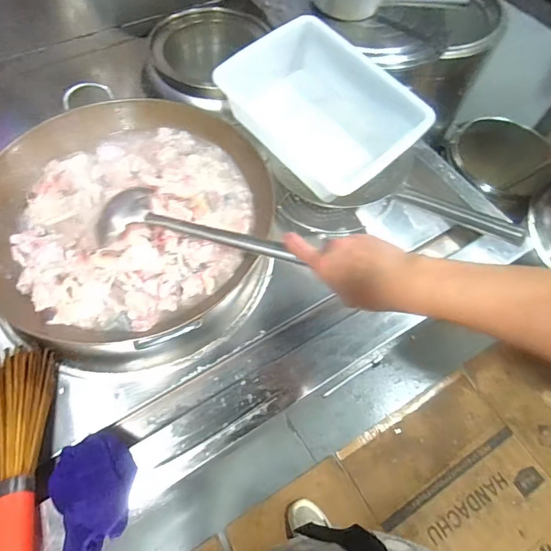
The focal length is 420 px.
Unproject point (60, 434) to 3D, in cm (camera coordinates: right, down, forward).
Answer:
(-34.4, 25.2, 67.1)

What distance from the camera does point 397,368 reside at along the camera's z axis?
162.4 centimetres

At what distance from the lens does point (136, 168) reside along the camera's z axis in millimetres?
771

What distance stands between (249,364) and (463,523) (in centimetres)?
108.6

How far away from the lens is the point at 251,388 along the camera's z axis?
67.4 centimetres

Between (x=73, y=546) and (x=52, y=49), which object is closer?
(x=73, y=546)

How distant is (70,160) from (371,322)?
0.64 metres

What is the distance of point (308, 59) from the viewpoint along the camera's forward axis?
882mm

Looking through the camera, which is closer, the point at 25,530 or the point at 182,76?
the point at 25,530

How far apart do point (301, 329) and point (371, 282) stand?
14.49 inches

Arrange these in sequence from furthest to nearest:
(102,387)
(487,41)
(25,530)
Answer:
(487,41)
(102,387)
(25,530)

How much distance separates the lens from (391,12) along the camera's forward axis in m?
1.17

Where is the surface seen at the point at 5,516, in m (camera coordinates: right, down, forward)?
(-0.342, 0.303, 0.534)

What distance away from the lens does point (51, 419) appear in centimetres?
67.1

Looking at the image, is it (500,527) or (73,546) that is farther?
(500,527)

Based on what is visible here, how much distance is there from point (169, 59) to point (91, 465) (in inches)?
36.66

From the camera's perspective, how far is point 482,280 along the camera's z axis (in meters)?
0.38

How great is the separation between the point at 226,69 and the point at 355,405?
1181mm

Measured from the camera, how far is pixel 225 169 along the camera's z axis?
0.78m

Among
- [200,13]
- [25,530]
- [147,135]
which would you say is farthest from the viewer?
[200,13]

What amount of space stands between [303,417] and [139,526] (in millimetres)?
595

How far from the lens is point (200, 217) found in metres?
0.71

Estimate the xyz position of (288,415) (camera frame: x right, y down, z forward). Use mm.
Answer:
(39, 473, 1484)
